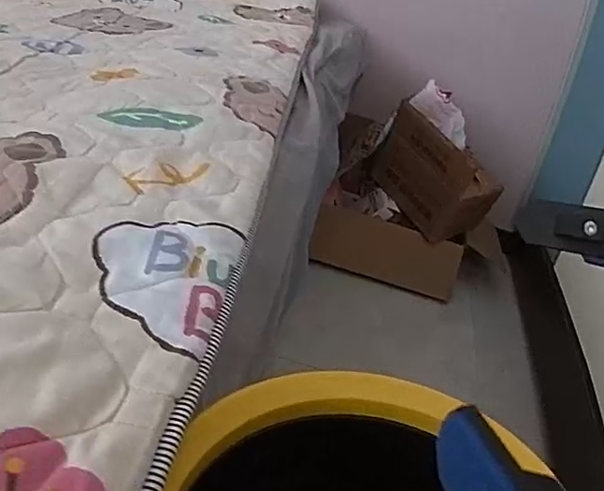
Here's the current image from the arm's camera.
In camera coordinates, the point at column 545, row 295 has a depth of 139.5 centimeters.
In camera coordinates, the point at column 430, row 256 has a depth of 147.1 centimeters.
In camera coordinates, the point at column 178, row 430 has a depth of 27.6 centimeters.
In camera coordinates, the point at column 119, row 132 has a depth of 53.8 centimeters.
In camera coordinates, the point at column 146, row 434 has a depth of 26.4 centimeters.
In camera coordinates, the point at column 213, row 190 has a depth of 48.3 centimeters.
